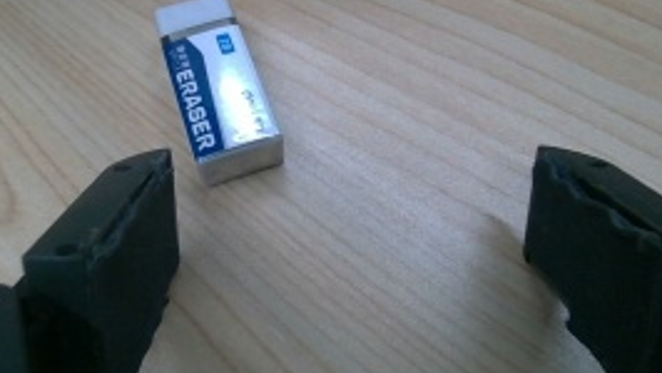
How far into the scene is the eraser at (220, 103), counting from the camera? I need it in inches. 4.1in.
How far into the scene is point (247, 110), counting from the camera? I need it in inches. 4.1in.
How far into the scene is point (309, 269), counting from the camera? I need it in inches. 4.1in.
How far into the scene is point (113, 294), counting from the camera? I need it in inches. 2.6in.
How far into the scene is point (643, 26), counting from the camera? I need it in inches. 5.3in.
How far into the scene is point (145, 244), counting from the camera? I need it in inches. 3.0in.
